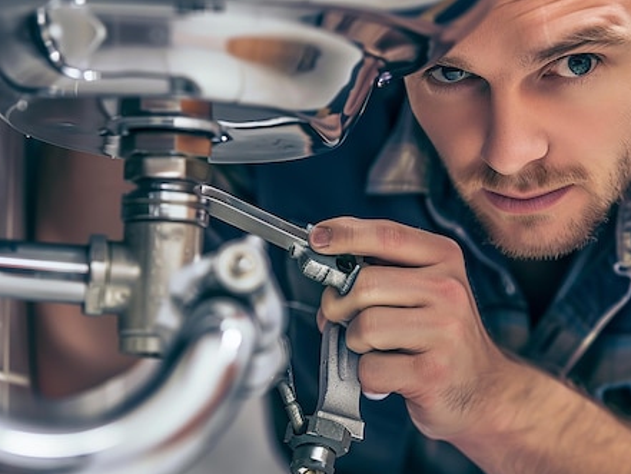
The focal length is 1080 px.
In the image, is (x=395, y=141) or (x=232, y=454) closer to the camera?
(x=395, y=141)

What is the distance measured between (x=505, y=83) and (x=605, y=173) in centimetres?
13

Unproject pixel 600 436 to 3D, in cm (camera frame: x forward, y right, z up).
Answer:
(76, 20, -14)

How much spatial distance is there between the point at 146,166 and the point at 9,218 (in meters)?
0.41

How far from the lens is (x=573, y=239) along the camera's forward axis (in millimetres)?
770

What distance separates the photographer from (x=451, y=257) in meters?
0.61

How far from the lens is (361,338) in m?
0.54

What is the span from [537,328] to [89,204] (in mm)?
364

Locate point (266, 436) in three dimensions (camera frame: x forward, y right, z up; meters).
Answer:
(1.43, -0.06, -0.26)

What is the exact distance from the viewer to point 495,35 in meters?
0.63

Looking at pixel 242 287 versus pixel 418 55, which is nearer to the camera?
pixel 242 287

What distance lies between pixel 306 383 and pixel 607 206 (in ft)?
0.97

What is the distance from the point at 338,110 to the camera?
421 mm

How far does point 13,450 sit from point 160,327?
69 millimetres

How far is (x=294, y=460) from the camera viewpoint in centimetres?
48

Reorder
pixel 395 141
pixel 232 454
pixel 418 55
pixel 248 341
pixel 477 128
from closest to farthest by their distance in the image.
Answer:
pixel 248 341 < pixel 418 55 < pixel 477 128 < pixel 395 141 < pixel 232 454

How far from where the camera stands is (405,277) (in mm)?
578

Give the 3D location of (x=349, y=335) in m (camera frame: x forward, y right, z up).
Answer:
(0.53, 0.02, -0.05)

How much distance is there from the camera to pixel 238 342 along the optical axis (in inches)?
13.4

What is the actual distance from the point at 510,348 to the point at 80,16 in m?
0.57

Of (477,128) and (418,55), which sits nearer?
(418,55)

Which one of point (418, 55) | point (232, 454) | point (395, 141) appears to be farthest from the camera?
point (232, 454)

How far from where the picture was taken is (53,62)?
36 cm
